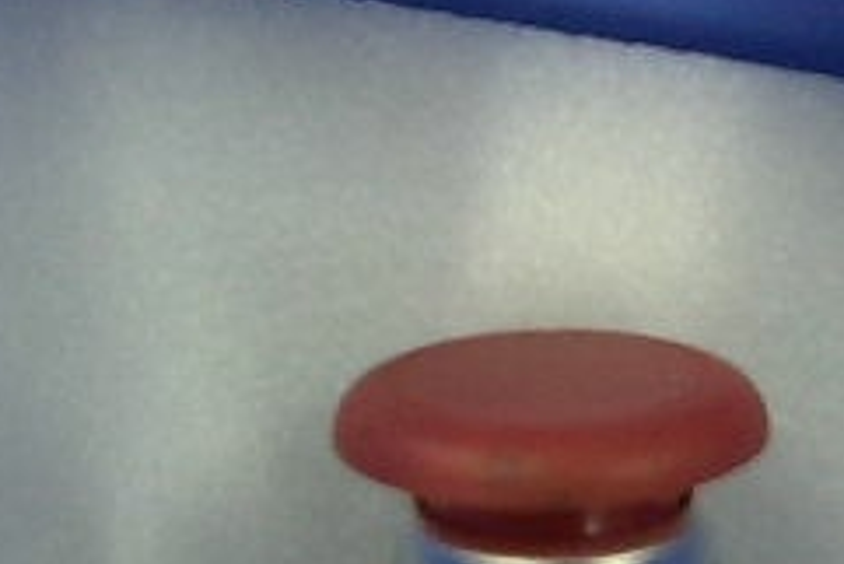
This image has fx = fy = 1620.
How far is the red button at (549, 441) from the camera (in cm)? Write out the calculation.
Physical span ≈ 3.8 cm
Endpoints: (337, 441), (765, 441)
Span in pixels = 765 - 337 = 428 px
Depth = focal length * physical span / span in pixels = 1620 * 3.8 / 428 = 14.4 cm
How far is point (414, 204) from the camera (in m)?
0.17
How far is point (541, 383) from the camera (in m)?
0.15
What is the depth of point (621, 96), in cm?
16.5
